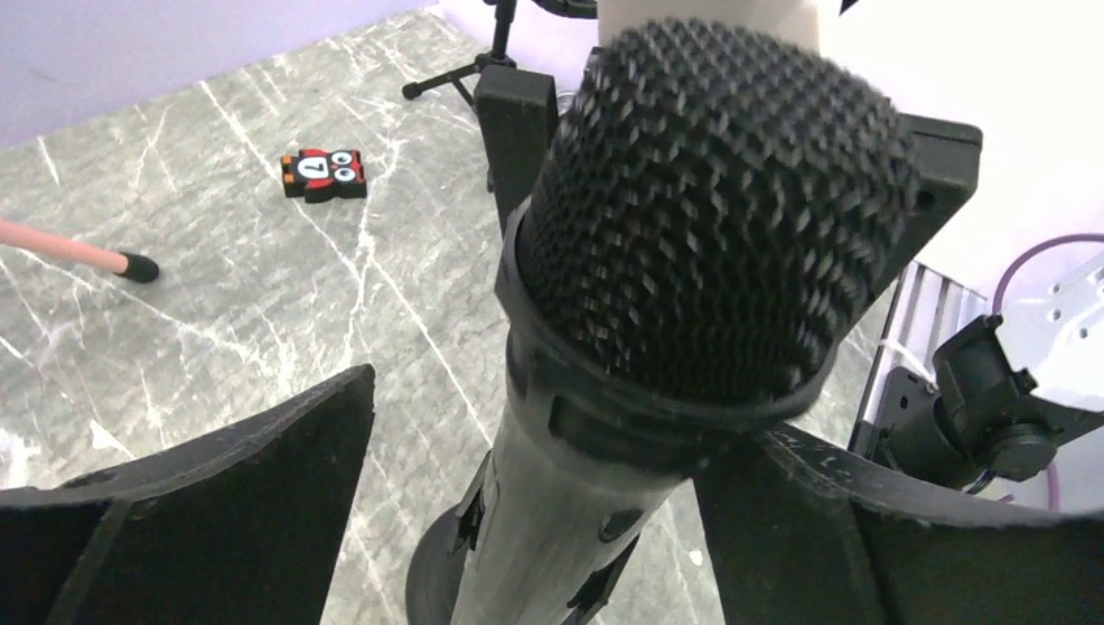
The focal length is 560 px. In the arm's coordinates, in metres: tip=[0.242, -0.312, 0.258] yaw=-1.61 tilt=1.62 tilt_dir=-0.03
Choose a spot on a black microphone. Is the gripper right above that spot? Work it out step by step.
Black microphone: pixel (703, 233)
Going straight down, the gripper lands at: (451, 618)
Error right in the image ≈ 0.008 m
Error up in the image ≈ -0.032 m (measured parallel to the ground, though from here the point appears above the landing spot)
Image right, in the arm's axes = (cos(yaw), sin(yaw)) = (cos(-1.61), sin(-1.61)) = (-0.039, -0.999)
Image up, in the arm's axes = (-sin(yaw), cos(yaw)) = (0.999, -0.039)
Move = error right * image right + error up * image up = 0.008 * (-0.039, -0.999) + (-0.032) * (0.999, -0.039) = (-0.032, -0.007) m
Target = tip + move = (0.242, -0.312) + (-0.032, -0.007) = (0.210, -0.319) m
Length of the move = sqrt((-0.032)^2 + (-0.007)^2) = 0.033 m
Lined up (within 0.02 m)? 0.033 >= 0.02, so no
